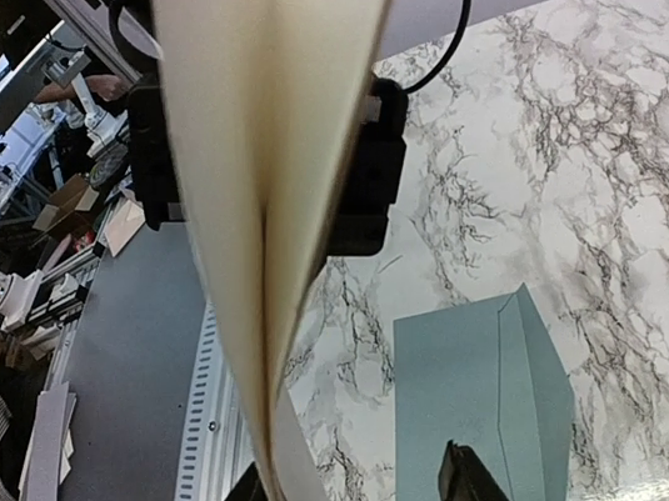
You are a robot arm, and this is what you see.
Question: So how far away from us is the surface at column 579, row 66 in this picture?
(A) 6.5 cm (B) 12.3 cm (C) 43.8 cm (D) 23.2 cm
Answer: (C) 43.8 cm

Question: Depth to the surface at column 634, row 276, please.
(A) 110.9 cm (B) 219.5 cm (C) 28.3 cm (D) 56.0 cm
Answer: (C) 28.3 cm

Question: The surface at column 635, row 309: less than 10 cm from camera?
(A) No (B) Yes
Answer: (A) No

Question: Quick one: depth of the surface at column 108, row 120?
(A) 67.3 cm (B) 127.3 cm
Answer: (B) 127.3 cm

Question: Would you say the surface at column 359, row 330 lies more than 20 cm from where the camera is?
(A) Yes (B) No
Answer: (A) Yes

